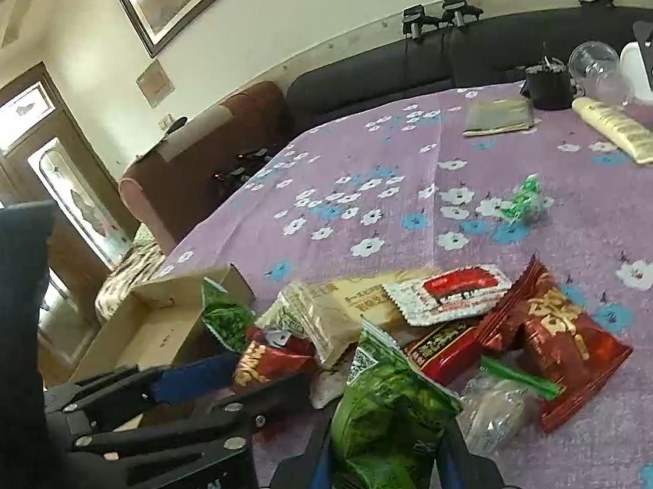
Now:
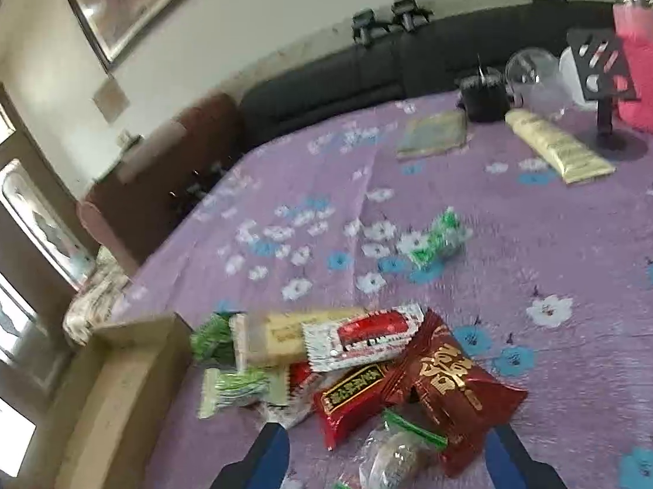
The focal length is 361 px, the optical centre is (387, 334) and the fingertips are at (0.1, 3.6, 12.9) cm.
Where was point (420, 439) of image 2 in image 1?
[527, 386]
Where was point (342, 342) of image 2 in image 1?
[434, 295]
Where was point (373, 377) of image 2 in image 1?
[464, 327]
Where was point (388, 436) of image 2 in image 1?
[491, 384]
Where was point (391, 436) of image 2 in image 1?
[495, 384]
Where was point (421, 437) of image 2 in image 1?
[528, 385]
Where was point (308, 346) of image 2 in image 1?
[396, 302]
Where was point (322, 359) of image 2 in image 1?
[416, 313]
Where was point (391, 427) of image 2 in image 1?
[492, 376]
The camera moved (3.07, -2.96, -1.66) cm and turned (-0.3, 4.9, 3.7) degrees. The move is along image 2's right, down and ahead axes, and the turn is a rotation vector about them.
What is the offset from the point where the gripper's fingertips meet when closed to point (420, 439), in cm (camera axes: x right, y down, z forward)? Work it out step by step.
Match in image 1: (527, 386)
Lens distortion: too large to triangulate
Estimated depth ≈ 15.7 cm
Right of the camera = (x − centre x) × depth / focal length = (420 − 387) × 15.7 / 361 = 1.4 cm
Down from the camera = (y − centre y) × depth / focal length = (439 − 334) × 15.7 / 361 = 4.6 cm
From the fingertips = (right, down, depth) − fingertips = (1.4, 4.6, 15.7) − (0.1, 3.6, 12.9) = (1.3, 1.0, 2.8) cm
Between the fingers? no
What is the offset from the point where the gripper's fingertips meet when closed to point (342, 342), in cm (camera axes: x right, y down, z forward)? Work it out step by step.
Match in image 1: (434, 295)
Lens distortion: small
Corrected for the turn = (434, 295) rotated by (0.3, -4.9, -3.7) degrees = (400, 291)
Shift in x = 400 − 342 = 58 px
Pixels from centre = 400 − 387 = 13 px
Depth = (focal length × move right − pixels from centre × move ahead) / shift = (361 × 3.07 − 13 × (-1.66)) / 58 = (1108.27 − (-21.58)) / 58 = 1129.85 / 58 = 19.5 cm
Right of the camera = (x − centre x) × depth / focal length = (342 − 387) × 19.5 / 361 = -2.4 cm
Down from the camera = (y − centre y) × depth / focal length = (342 − 334) × 19.5 / 361 = 0.4 cm
From the fingertips = (right, down, depth) − fingertips = (-2.4, 0.4, 19.5) − (0.1, 3.6, 12.9) = (-2.5, -3.2, 6.6) cm
Between the fingers? no
